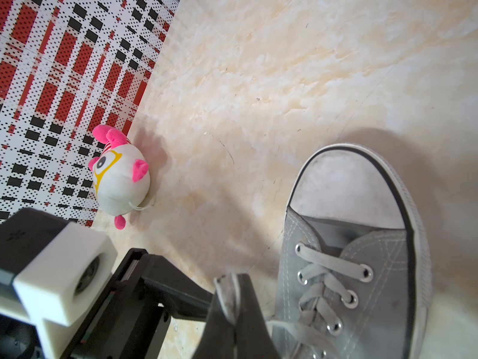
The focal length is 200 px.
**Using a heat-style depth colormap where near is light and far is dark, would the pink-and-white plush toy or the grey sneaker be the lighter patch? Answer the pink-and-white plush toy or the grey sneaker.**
the grey sneaker

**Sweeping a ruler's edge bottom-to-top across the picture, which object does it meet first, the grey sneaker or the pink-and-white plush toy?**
the grey sneaker

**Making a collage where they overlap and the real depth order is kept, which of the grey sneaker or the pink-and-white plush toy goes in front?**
the grey sneaker

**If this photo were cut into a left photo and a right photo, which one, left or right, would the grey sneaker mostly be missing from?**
left

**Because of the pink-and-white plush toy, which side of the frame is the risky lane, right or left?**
left

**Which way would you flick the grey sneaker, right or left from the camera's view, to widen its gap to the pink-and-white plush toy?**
right

